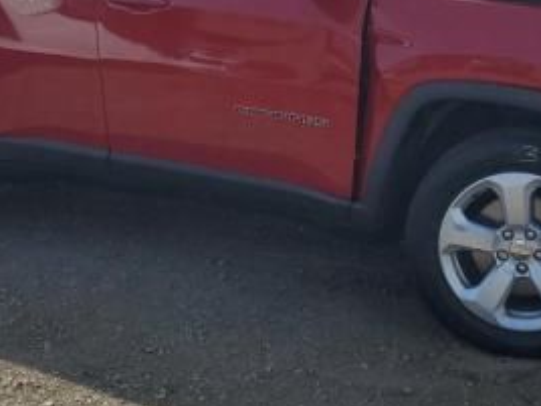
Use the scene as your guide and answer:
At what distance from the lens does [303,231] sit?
16.3 feet

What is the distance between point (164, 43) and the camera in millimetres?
4085

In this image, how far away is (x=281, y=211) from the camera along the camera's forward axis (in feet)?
13.1

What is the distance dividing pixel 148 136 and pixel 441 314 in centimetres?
137

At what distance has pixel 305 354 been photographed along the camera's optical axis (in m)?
3.76

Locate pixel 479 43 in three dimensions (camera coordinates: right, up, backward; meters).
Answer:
(0.68, 0.52, -3.44)

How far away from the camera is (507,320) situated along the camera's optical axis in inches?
141

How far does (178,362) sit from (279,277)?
805 mm

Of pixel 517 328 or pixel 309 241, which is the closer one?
pixel 517 328

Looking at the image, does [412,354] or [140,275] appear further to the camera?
[140,275]

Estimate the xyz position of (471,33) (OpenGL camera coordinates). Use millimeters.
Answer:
(662, 557, -3459)

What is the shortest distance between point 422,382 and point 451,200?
0.59m

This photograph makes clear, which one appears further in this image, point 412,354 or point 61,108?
point 61,108

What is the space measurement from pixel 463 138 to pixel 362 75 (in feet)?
1.40

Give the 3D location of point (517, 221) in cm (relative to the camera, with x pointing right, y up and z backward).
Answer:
(81, -6, -347)

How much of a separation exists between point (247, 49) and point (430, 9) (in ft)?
2.34

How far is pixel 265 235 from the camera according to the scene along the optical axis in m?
4.91

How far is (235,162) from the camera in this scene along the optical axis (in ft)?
13.2

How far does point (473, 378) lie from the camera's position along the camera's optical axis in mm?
3499

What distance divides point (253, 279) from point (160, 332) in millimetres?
570

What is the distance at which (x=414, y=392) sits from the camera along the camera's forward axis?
135 inches
